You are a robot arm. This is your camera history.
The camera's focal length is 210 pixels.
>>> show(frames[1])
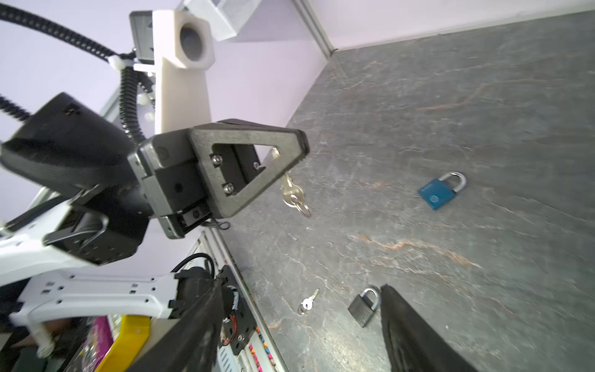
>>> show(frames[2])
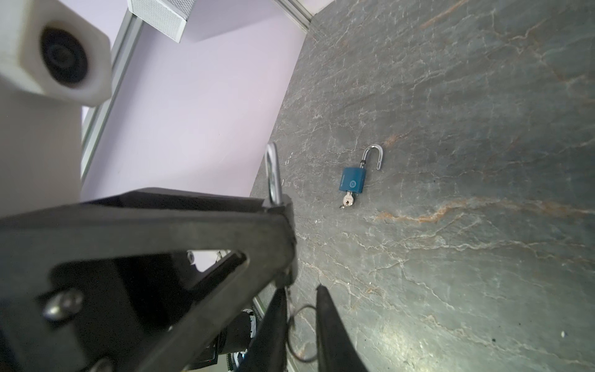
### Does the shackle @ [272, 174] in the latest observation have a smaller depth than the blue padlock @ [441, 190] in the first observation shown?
yes

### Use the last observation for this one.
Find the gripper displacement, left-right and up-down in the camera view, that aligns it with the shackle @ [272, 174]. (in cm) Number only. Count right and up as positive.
-0.9, +5.4

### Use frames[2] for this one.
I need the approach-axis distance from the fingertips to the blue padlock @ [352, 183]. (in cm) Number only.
21.2

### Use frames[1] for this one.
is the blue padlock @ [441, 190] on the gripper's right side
yes

